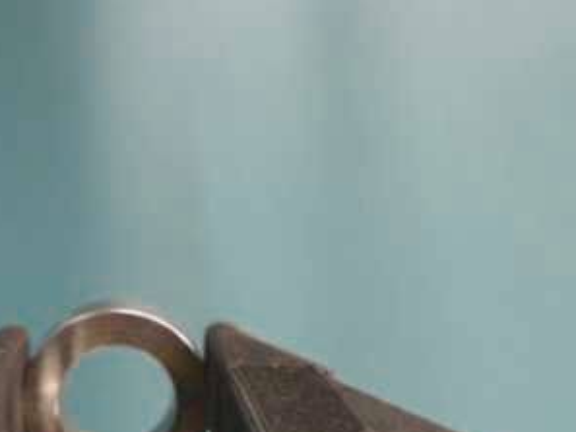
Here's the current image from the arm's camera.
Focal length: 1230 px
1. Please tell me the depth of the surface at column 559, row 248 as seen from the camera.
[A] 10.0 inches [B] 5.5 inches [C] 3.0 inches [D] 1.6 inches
[A] 10.0 inches
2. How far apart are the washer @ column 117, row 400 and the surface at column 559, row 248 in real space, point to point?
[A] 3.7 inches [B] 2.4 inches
[A] 3.7 inches
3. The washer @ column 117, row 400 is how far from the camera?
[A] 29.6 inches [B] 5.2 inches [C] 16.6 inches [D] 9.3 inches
[D] 9.3 inches
